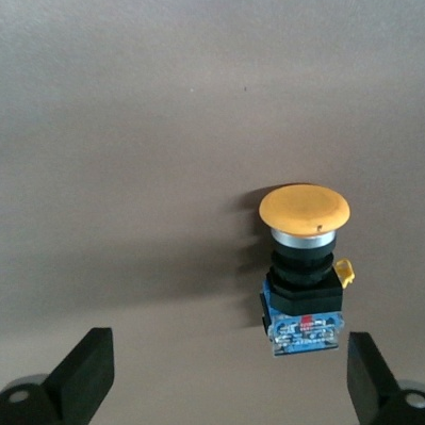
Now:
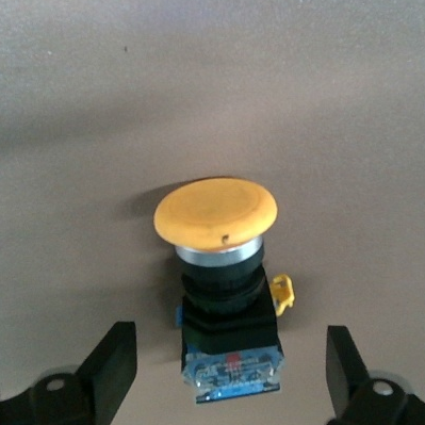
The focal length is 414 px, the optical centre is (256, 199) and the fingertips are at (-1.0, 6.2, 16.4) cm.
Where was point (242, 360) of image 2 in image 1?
[313, 322]
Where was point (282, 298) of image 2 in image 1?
[345, 276]
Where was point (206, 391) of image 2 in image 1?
[283, 346]
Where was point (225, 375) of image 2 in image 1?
[299, 333]
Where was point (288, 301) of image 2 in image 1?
[349, 279]
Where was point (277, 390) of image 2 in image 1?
[335, 347]
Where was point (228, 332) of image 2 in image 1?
[305, 299]
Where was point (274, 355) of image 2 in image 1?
[337, 319]
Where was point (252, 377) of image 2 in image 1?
[319, 336]
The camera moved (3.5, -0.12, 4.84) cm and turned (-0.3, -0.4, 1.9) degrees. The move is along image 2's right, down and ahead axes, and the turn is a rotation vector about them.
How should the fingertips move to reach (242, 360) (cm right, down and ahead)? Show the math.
In image 1: (313, 322)
Lens distortion: small
Without the rotation = (313, 322) rotated by (0.3, 0.4, -1.9) degrees = (320, 318)
Shift in x = 320 - 242 = 78 px
Pixels from centre = 320 - 256 = 64 px
Depth = (focal length · move right - pixels from centre · move ahead) / shift = (414 · 3.5 - 64 · 4.84) / 78 = (1449 - 309.76) / 78 = 1139.24 / 78 = 14.6 cm
Right of the camera = (x - centre x) · depth / focal length = (242 - 256) · 14.6 / 414 = -0.5 cm
Down from the camera = (y - centre y) · depth / focal length = (360 - 199) · 14.6 / 414 = 5.7 cm
Offset = (right, down, depth) - fingertips = (-0.5, 5.7, 14.6) - (-1.0, 6.2, 16.4) = (0.5, -0.5, -1.8) cm
Between the fingers? yes
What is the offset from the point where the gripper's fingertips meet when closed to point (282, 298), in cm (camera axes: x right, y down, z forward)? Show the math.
In image 1: (345, 276)
Lens distortion: small
Without the rotation = (345, 276) rotated by (0.3, 0.4, -1.9) degrees = (350, 271)
Shift in x = 350 - 282 = 68 px
Pixels from centre = 350 - 256 = 94 px
Depth = (focal length · move right - pixels from centre · move ahead) / shift = (414 · 3.5 - 94 · 4.84) / 68 = (1449 - 454.96) / 68 = 994.04 / 68 = 14.6 cm
Right of the camera = (x - centre x) · depth / focal length = (282 - 256) · 14.6 / 414 = 0.9 cm
Down from the camera = (y - centre y) · depth / focal length = (298 - 199) · 14.6 / 414 = 3.5 cm
Offset = (right, down, depth) - fingertips = (0.9, 3.5, 14.6) - (-1.0, 6.2, 16.4) = (1.9, -2.7, -1.8) cm
Between the fingers? no
